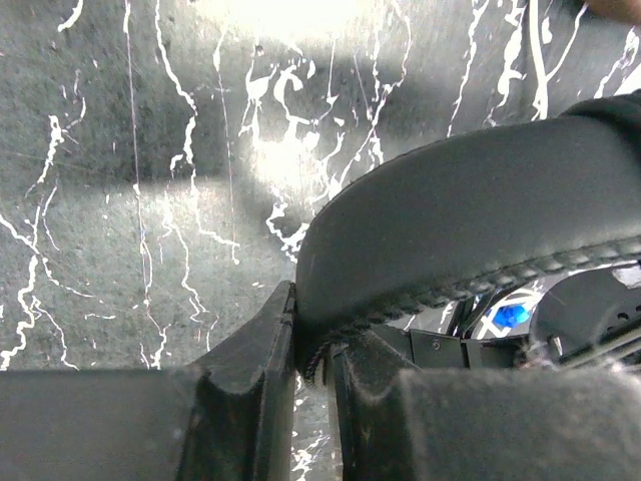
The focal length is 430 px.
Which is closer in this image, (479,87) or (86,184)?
(86,184)

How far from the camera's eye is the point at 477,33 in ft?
0.662

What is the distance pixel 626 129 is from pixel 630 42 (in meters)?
0.219

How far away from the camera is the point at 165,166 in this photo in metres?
0.183

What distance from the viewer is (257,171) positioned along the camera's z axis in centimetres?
19.8

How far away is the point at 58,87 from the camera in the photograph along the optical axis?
15.6 centimetres

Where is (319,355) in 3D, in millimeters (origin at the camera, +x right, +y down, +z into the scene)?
(0, 27, 101)

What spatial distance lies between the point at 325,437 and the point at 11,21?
0.965 ft

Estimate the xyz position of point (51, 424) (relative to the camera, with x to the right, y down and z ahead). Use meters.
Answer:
(-0.020, 0.013, 0.031)

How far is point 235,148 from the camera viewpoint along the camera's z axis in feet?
0.622

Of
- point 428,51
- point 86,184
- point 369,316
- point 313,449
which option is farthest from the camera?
point 313,449

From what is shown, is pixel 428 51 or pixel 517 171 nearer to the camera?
pixel 517 171

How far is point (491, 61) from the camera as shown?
0.694 ft

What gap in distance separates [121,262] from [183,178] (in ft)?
0.161

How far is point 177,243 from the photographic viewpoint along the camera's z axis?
201 millimetres

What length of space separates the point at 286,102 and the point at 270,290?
0.320ft

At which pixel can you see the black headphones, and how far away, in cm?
(501, 200), 7.3 cm

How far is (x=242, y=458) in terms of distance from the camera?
0.181 ft
